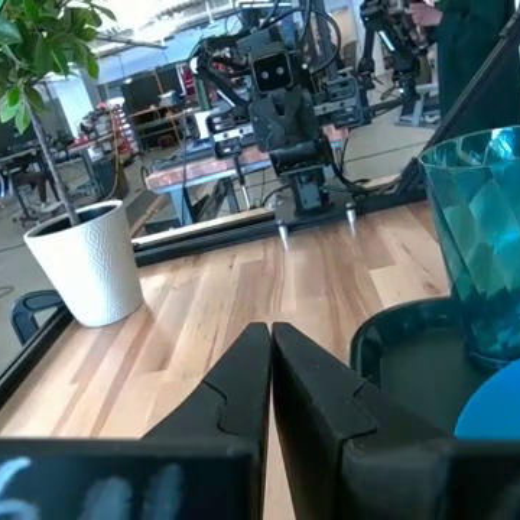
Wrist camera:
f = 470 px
**Question:** For the TCP to reach the tray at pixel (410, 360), what translation is needed in the TCP frame? Answer in cm. Reply in plain English.
**Answer:** 13.5 centimeters to the right, 14.6 centimeters down and 23.1 centimeters forward from the fingertips.

